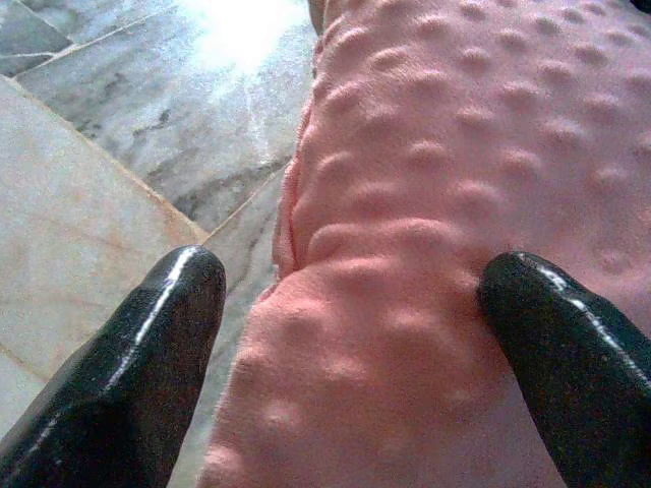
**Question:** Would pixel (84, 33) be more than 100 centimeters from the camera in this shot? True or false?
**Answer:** false

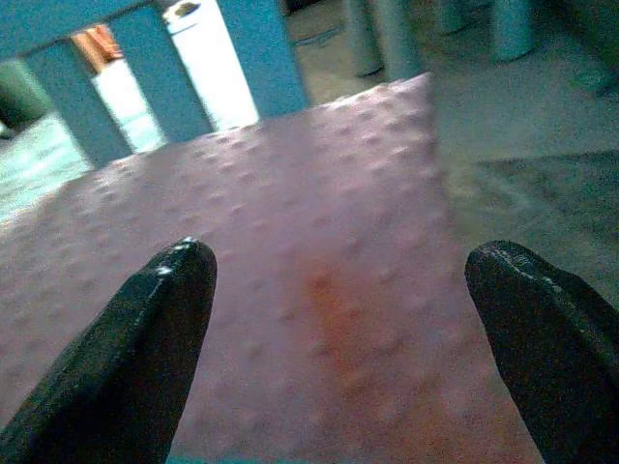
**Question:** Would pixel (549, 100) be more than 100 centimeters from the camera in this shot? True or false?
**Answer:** false

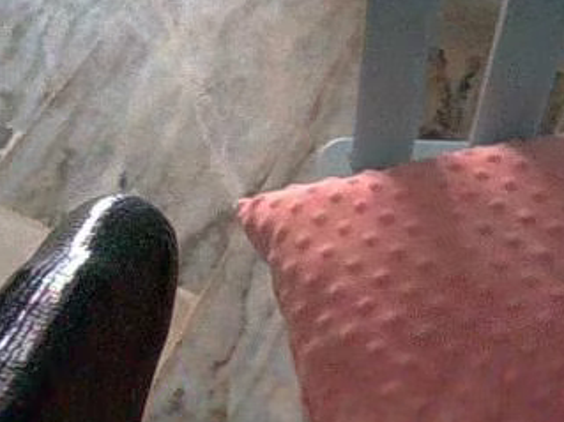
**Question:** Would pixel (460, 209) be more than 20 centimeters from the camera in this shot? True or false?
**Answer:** true

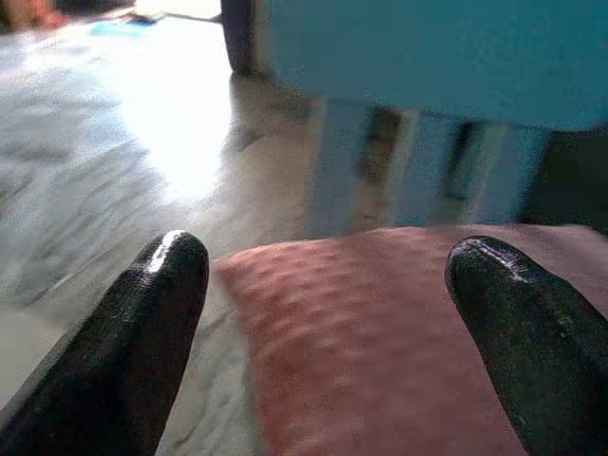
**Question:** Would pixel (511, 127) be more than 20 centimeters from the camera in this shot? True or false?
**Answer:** true

